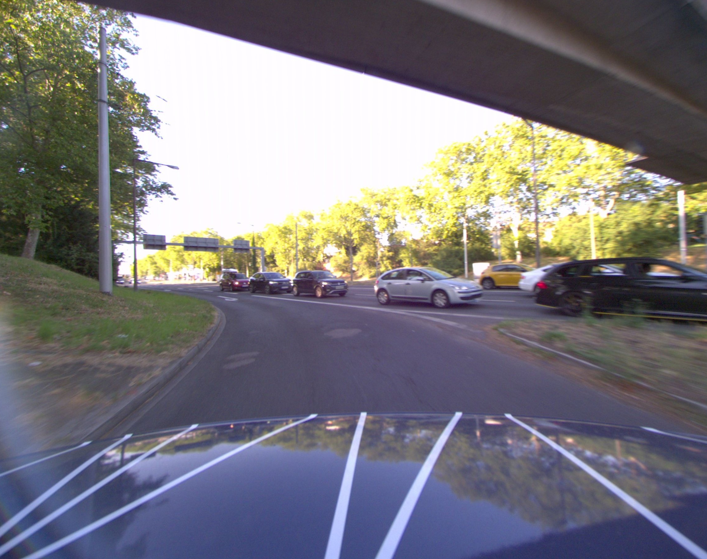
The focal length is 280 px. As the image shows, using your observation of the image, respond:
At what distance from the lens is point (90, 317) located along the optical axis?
786 cm

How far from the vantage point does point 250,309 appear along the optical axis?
1276 cm

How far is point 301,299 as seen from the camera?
53.9 feet

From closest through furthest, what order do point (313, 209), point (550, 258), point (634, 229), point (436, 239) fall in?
1. point (634, 229)
2. point (550, 258)
3. point (436, 239)
4. point (313, 209)

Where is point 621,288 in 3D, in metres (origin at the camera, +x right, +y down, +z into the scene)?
(5.93, 0.19, 5.97)

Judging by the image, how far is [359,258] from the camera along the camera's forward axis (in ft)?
196

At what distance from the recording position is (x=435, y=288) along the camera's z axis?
9451 millimetres

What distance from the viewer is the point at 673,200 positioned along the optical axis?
32553 mm

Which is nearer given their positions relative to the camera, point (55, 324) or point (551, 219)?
point (55, 324)

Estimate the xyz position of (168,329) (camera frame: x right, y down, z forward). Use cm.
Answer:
(-408, 109, 646)

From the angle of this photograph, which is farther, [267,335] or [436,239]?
[436,239]

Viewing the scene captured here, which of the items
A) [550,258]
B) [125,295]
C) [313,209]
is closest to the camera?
[125,295]

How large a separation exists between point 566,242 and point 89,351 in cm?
4603

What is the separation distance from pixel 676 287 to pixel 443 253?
44.2 meters

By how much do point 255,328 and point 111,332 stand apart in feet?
10.4

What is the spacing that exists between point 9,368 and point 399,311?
8.83 m

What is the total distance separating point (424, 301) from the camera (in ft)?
32.3

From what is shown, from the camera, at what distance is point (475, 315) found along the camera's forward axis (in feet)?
27.5

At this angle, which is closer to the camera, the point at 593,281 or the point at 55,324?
the point at 55,324

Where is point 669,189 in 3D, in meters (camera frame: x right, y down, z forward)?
(39.29, -11.16, 33.05)

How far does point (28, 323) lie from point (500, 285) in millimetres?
17249

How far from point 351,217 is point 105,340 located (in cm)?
5552

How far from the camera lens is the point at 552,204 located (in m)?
35.6
